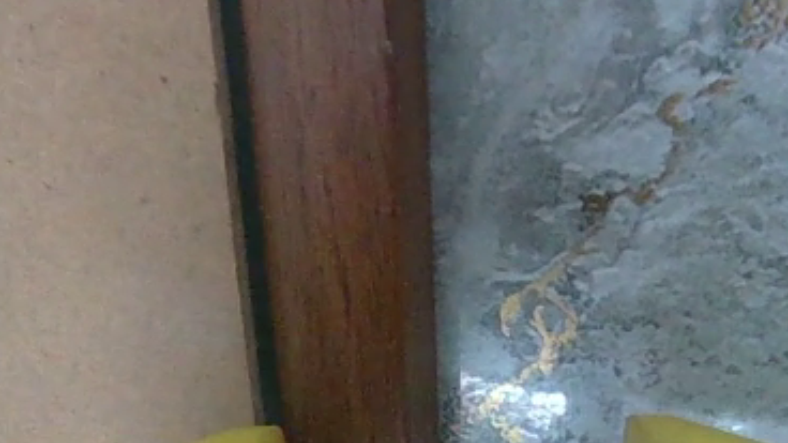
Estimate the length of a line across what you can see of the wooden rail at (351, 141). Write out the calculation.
Actual size ≈ 1.9 cm
Opposite edges: (256, 147), (427, 138)
Size in the image = √((427 − 256)² + (147 − 138)²) = 171 px
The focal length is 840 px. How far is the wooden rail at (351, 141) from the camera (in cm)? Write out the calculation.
Depth = focal length × actual size ÷ size in the image = 840 × 1.9 ÷ 171 = 9.3 cm
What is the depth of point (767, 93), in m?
0.089
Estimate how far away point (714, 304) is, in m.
0.097
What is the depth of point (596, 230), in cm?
9.7
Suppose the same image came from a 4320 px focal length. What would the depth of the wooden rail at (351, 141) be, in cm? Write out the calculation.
Depth = focal length × actual size ÷ size in the image = 4320 × 1.9 ÷ 171 = 48.0 cm
